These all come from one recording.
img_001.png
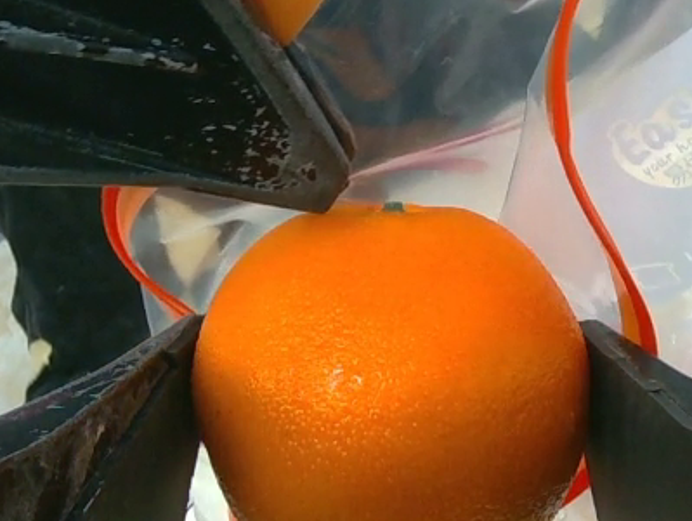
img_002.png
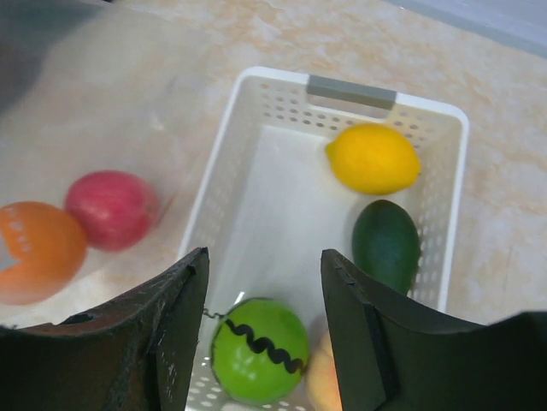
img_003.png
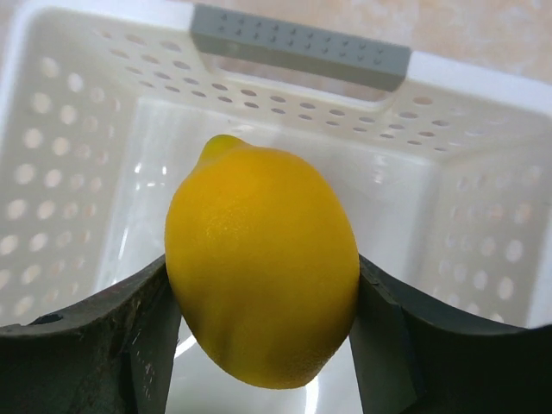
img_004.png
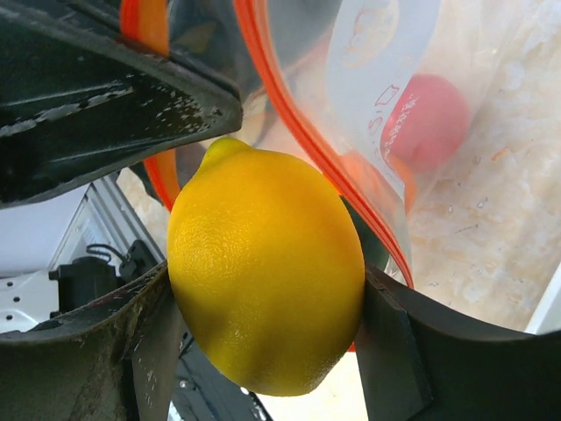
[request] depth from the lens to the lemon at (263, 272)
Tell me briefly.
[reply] 4 inches from the camera.
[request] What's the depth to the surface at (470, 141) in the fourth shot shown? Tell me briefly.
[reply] Depth: 12 inches.
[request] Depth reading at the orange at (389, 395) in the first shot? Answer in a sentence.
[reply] The orange at (389, 395) in the first shot sits about 4 inches away.
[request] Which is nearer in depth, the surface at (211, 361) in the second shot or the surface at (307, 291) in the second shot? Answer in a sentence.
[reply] The surface at (211, 361) in the second shot is nearer the lens.
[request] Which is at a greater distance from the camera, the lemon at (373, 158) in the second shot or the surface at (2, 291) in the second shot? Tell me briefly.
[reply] The lemon at (373, 158) in the second shot, by depth.
